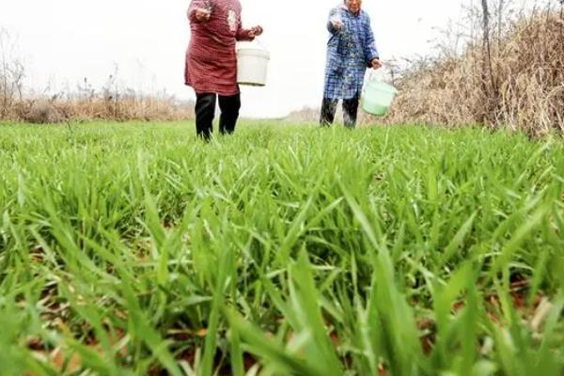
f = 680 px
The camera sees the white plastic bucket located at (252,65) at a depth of 16.3 feet.
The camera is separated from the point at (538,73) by 14.2 feet.
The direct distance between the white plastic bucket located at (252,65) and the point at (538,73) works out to 6.4 feet.
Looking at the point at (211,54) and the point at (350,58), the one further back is the point at (350,58).
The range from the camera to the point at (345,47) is 19.6 feet.
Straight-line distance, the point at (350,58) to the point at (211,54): 5.0 feet.
